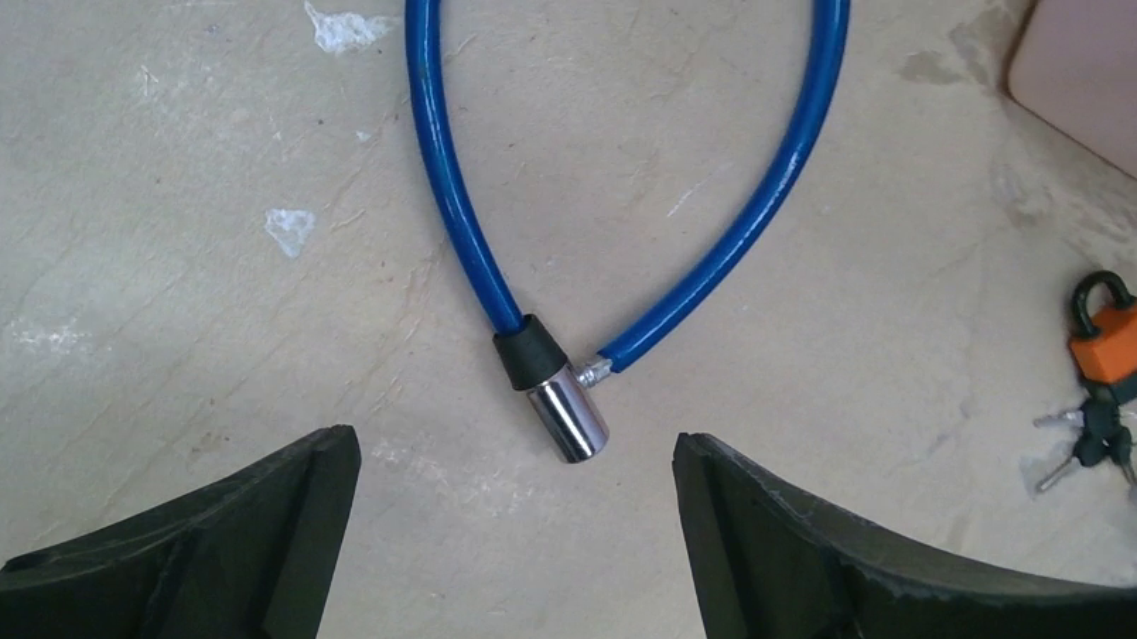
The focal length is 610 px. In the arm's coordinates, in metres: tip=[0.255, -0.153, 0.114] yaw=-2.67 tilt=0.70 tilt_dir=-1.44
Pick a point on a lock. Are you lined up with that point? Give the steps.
Lock: at (1105, 331)
Going straight down, the gripper lands at: (455, 358)
Gap right in the image ≈ 0.339 m
Gap up in the image ≈ 0.002 m
Image right, in the arm's axes = (cos(yaw), sin(yaw)) = (cos(-2.67), sin(-2.67)) = (-0.891, -0.454)
Image up, in the arm's axes = (-sin(yaw), cos(yaw)) = (0.454, -0.891)
Move = gap right × image right + gap up × image up = 0.339 × (-0.891, -0.454) + 0.002 × (0.454, -0.891) = (-0.301, -0.156) m
Goal = tip + move = (0.255, -0.153) + (-0.301, -0.156) = (-0.046, -0.309) m
Distance to move = √((-0.301)² + (-0.156)²) = 0.339 m
Lined up (within 0.02 m)? 0.339 ≥ 0.02, so no
